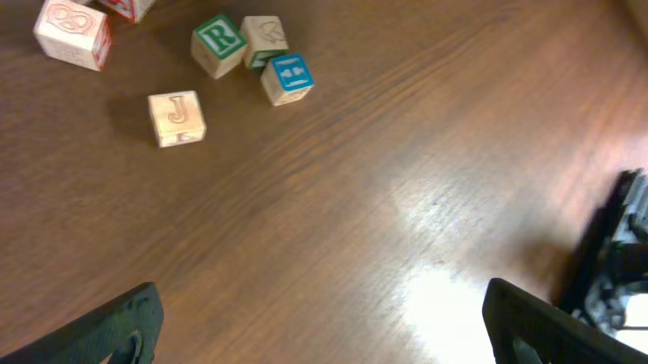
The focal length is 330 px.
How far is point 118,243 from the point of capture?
8.83 inches

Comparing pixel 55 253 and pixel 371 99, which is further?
pixel 371 99

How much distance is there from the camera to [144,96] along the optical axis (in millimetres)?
249

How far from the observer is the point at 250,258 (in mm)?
260

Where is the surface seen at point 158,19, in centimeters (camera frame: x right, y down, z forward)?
(-13.5, -13.2, 26.4)

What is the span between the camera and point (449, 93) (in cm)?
39.5

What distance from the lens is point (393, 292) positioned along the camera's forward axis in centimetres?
31.1

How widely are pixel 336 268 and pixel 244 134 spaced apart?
14.0 centimetres

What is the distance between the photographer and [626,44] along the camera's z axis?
0.64 metres

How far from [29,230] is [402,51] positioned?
0.37 m

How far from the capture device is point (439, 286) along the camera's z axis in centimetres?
33.6

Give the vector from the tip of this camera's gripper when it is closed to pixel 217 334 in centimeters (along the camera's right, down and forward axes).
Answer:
(-7.8, 7.7, 14.4)

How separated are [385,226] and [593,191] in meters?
0.39

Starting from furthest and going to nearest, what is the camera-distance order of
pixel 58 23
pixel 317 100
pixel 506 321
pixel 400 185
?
1. pixel 400 185
2. pixel 317 100
3. pixel 58 23
4. pixel 506 321

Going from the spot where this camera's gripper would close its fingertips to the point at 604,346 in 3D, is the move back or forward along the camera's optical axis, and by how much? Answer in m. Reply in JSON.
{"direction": "back", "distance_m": 0.036}

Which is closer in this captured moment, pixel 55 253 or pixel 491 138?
pixel 55 253

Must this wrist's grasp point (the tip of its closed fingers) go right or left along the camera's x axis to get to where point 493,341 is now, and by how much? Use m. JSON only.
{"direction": "right", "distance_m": 0.048}

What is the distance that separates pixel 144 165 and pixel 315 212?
14.0 centimetres

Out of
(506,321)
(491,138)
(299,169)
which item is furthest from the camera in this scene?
(491,138)

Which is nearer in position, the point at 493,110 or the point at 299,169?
the point at 299,169

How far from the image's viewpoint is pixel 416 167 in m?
0.35

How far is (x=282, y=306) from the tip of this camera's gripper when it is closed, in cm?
18.4

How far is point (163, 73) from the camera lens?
0.26 metres

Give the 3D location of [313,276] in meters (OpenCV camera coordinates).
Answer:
(-0.010, 0.080, 0.280)

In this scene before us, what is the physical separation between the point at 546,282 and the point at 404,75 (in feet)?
1.03

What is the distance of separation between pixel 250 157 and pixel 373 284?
16.0 centimetres

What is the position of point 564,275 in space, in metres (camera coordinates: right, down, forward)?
(0.314, 0.122, 0.427)
